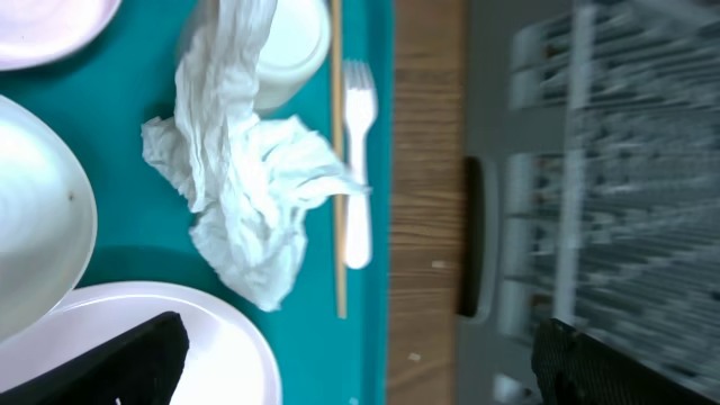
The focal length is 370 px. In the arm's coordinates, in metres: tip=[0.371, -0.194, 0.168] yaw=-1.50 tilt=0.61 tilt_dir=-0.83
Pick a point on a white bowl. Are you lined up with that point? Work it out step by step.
White bowl: at (48, 212)
Going straight down, the gripper lands at: (250, 245)
Error right in the picture ≈ -0.098 m
Error up in the picture ≈ 0.019 m
Picture right, in the arm's axes = (cos(yaw), sin(yaw)) = (cos(-1.50), sin(-1.50)) = (0.071, -0.997)
Picture up, in the arm's axes = (-sin(yaw), cos(yaw)) = (0.997, 0.071)
Move = error right × picture right + error up × picture up = -0.098 × (0.071, -0.997) + 0.019 × (0.997, 0.071) = (0.012, 0.099) m
Target = tip + move = (0.371, -0.194) + (0.012, 0.099) = (0.383, -0.095) m
Distance to move = √(0.012² + 0.099²) = 0.100 m
Lined up (within 0.02 m)? 0.100 ≥ 0.02, so no
